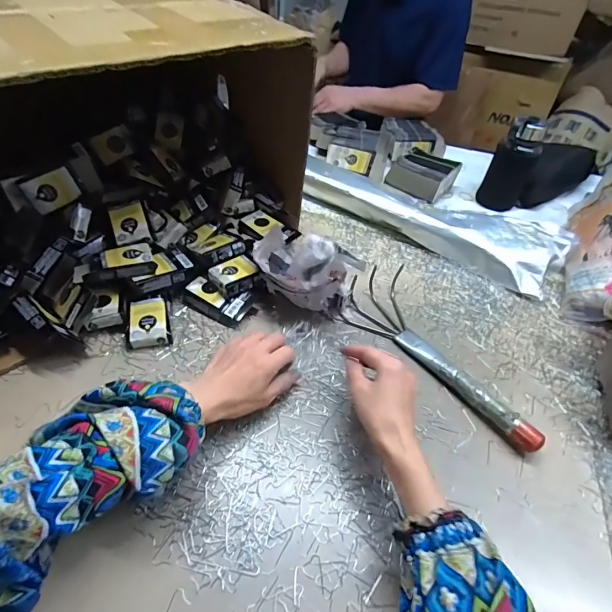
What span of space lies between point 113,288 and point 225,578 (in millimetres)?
384

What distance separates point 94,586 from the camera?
0.326 meters

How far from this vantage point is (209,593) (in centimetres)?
33.2

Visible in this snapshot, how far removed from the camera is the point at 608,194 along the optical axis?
679 mm

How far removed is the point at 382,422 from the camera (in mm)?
356

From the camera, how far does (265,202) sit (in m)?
0.668

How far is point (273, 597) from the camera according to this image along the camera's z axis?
332mm

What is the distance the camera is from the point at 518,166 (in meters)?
0.775

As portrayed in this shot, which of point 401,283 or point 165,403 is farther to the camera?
point 401,283

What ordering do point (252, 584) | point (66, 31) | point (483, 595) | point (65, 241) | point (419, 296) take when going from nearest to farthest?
1. point (483, 595)
2. point (252, 584)
3. point (66, 31)
4. point (65, 241)
5. point (419, 296)

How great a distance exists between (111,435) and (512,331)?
54.7cm

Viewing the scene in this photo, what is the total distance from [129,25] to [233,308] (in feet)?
1.146

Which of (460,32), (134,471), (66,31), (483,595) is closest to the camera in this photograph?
(483,595)

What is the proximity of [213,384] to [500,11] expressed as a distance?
6.999 feet

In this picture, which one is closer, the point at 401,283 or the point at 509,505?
the point at 509,505

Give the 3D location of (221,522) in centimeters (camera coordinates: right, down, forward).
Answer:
(-8.2, 21.0, 37.1)

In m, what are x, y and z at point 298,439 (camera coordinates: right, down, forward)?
(-0.009, 0.153, 0.437)

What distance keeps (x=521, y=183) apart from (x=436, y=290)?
364mm

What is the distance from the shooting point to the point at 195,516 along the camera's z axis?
374 millimetres

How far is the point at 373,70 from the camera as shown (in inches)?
46.58

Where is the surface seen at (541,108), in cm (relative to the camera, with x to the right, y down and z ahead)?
(119.2, -99.8, 195.1)

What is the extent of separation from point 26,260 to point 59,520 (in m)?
0.355

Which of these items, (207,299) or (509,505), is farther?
(207,299)
